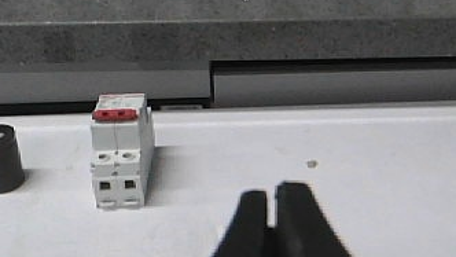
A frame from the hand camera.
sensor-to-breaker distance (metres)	0.495
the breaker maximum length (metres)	0.084
